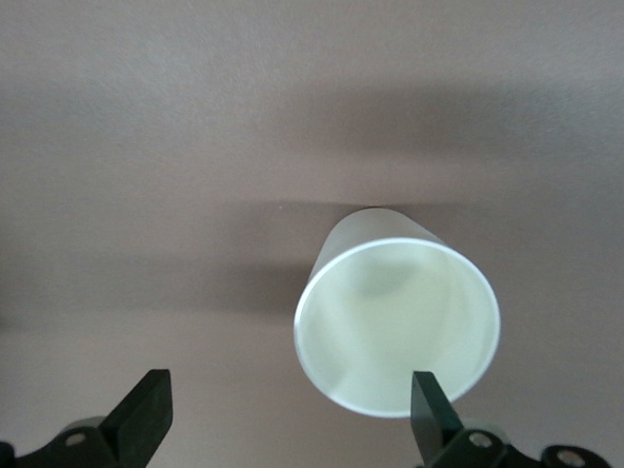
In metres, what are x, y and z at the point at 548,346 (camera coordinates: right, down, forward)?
(0.142, 0.067, 0.241)

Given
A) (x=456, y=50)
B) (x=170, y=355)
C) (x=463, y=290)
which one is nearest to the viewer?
(x=463, y=290)

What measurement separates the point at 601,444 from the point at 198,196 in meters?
0.300

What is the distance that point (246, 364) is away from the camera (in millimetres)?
252

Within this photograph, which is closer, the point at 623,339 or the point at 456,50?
the point at 456,50

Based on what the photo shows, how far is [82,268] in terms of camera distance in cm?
23.6

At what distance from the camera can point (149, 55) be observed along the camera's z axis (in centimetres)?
19.8

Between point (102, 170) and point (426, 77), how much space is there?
0.173 m

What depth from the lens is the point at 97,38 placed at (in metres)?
0.197

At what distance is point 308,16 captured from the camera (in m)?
0.190

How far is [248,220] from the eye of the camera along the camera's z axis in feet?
0.732

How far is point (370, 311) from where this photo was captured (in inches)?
8.89

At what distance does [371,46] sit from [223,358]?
0.195 metres

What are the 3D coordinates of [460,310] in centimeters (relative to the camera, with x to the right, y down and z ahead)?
(6.5, 3.3, 17.6)

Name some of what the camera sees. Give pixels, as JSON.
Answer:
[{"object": "cup", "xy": [398, 324]}]

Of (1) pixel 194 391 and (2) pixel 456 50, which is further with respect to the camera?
(1) pixel 194 391

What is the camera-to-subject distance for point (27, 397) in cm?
26.8

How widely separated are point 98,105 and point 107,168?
0.031m
